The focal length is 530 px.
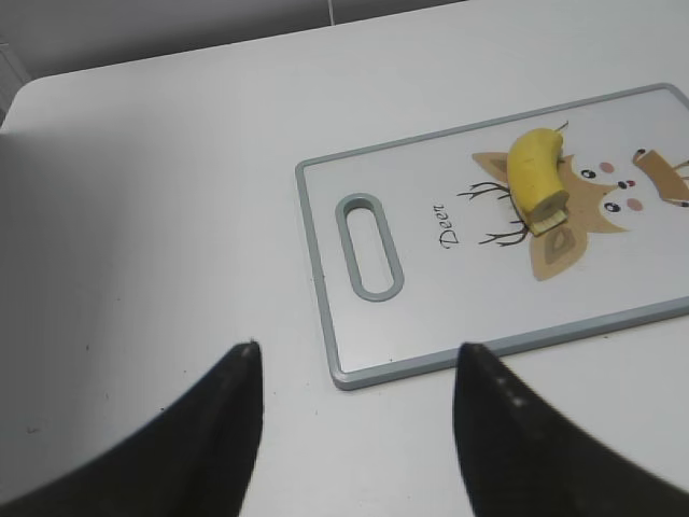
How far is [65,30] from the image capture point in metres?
0.60

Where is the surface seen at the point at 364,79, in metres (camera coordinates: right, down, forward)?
(0.018, -0.171, 0.554)

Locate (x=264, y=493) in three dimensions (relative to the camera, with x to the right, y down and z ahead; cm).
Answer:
(-4.9, 14.7, 31.2)

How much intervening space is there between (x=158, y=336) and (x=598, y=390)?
11.75 inches

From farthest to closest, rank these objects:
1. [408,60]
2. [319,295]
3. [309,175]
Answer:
[408,60] > [309,175] > [319,295]

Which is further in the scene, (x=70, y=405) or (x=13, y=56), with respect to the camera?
(x=13, y=56)

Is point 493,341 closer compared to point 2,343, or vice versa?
point 493,341

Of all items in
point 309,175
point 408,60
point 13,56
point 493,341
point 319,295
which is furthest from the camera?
point 13,56

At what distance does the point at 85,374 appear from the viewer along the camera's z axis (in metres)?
0.37

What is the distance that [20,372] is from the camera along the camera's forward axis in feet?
1.23

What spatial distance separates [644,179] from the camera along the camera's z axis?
0.43 meters

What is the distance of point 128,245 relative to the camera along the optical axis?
44.0 centimetres

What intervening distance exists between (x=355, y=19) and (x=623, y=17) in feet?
0.99

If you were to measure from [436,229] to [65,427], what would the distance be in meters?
0.29

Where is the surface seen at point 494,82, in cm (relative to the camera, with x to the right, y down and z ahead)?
(14.7, -16.0, 53.1)

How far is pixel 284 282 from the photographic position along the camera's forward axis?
404 mm

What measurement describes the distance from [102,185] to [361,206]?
24.0cm

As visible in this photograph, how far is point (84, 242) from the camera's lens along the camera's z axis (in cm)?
44.5

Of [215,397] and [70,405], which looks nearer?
[215,397]

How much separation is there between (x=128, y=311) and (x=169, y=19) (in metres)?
0.38

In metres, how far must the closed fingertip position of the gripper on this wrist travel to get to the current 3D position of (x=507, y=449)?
0.04

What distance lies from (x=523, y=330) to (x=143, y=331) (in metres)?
0.27

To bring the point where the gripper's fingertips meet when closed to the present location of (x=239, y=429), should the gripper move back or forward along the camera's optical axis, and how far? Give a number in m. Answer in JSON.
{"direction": "back", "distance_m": 0.020}

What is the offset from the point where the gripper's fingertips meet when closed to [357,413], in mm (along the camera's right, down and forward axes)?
(4, 76, 216)

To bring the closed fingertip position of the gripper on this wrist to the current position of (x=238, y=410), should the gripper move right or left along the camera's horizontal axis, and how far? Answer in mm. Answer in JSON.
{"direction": "left", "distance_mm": 22}

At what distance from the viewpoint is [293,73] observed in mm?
572

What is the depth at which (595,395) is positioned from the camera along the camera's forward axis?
332 millimetres
